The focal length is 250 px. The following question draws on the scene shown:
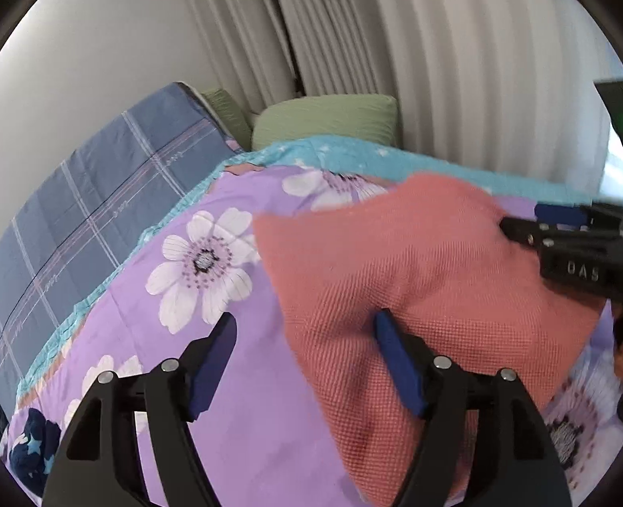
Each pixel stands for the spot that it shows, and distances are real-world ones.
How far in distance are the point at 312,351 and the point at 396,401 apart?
4.2 cm

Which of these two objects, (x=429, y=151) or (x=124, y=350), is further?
(x=429, y=151)

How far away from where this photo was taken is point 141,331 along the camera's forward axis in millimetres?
307

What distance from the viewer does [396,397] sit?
0.082 metres

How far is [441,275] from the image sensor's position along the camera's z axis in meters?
0.119

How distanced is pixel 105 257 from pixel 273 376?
0.722 metres

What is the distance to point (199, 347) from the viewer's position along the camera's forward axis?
0.267 feet

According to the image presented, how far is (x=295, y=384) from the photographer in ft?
0.580

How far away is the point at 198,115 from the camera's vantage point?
29.48 inches

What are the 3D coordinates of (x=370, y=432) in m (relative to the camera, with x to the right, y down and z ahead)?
(0.023, 0.069, 0.075)

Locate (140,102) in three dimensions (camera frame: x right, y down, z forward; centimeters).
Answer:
(-66.0, -58.4, 64.7)

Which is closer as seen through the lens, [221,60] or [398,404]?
[398,404]

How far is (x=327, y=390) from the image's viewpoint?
0.090 m

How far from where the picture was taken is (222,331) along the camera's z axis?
0.095 m

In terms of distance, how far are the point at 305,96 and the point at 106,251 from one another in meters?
0.892

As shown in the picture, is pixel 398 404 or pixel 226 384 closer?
pixel 398 404

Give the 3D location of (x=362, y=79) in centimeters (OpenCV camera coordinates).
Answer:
(15.9, -53.1, 60.7)

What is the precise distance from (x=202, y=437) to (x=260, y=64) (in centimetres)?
114.9

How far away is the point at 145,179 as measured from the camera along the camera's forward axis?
0.659m

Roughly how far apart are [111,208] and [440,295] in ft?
2.905

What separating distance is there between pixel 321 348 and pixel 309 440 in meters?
0.094

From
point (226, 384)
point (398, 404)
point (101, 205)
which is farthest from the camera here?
point (101, 205)

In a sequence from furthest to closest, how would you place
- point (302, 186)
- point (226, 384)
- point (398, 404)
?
point (302, 186), point (226, 384), point (398, 404)
